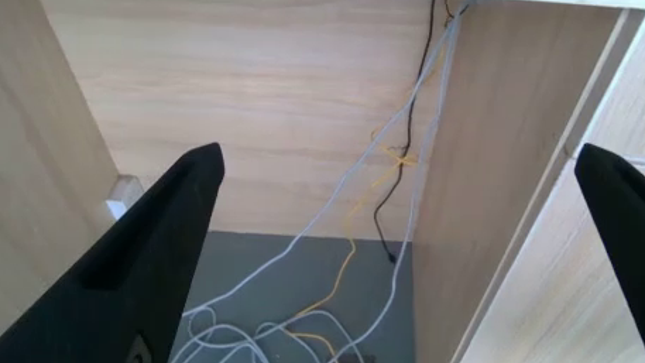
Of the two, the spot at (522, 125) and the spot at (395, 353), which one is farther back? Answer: the spot at (395, 353)
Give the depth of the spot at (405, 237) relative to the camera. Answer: approximately 1227 mm
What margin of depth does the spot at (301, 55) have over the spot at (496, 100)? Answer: approximately 323 mm
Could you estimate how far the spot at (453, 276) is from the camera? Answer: approximately 750 mm
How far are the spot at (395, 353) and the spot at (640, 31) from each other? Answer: approximately 933 mm
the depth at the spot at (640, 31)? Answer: approximately 291 mm
